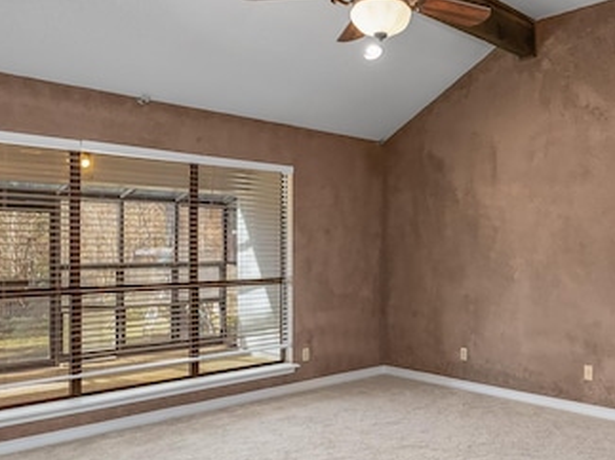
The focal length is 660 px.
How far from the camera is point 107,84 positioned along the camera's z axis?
4.90 metres

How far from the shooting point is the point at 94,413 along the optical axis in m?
4.87

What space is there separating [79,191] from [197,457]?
81.5 inches

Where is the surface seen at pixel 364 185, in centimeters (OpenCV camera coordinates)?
(59, -44, 658)

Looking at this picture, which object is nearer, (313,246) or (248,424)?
(248,424)

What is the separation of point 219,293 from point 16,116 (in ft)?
6.89

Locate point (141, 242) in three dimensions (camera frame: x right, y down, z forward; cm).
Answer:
(-136, 11, 568)

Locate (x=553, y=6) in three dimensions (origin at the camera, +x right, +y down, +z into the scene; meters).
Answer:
(1.95, -1.77, 5.08)

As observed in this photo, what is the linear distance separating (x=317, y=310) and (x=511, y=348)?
1.83 m

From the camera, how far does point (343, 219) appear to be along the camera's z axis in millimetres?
6420

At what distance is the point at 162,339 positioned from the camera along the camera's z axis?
5.50 meters

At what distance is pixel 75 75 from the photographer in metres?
4.72

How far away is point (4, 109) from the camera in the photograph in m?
4.54

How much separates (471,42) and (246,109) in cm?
197

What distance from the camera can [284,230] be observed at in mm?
6077

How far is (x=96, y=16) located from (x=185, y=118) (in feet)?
4.31

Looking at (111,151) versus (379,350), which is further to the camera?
(379,350)

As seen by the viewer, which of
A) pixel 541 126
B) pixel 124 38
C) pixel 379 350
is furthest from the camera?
pixel 379 350

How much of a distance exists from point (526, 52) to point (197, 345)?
362 centimetres

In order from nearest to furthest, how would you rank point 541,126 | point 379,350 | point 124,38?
point 124,38
point 541,126
point 379,350

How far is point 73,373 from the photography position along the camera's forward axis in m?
4.86

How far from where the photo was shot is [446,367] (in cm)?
608

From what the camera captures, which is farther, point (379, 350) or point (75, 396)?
point (379, 350)
